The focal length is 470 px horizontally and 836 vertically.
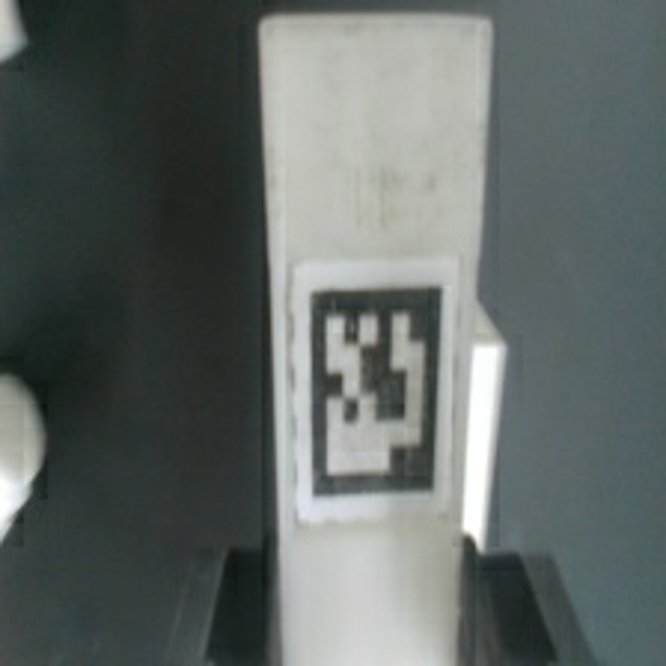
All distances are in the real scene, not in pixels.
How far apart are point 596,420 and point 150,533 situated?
162 millimetres

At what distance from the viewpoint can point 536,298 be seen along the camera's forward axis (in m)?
0.16

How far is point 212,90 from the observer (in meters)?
0.14

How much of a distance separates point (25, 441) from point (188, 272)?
0.06m

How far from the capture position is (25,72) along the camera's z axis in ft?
0.45

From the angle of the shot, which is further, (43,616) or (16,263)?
(43,616)

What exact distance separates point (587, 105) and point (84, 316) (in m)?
0.17

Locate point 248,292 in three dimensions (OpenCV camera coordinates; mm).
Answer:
(-29, -6, 153)

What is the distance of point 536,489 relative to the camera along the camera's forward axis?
6.88 inches

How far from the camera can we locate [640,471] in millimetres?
176

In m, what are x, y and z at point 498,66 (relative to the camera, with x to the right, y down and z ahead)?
(0.049, -0.045, 0.145)

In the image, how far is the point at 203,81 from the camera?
14.1 cm

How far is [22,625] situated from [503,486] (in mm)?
179

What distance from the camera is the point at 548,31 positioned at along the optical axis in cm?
14.4

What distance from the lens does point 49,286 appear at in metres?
0.15

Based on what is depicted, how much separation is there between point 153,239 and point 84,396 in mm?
39

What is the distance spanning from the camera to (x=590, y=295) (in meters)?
0.16

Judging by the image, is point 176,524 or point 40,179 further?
point 176,524

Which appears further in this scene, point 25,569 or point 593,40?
point 25,569

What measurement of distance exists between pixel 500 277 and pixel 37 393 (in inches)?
6.12

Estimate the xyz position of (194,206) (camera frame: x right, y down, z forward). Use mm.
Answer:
(-45, -21, 147)
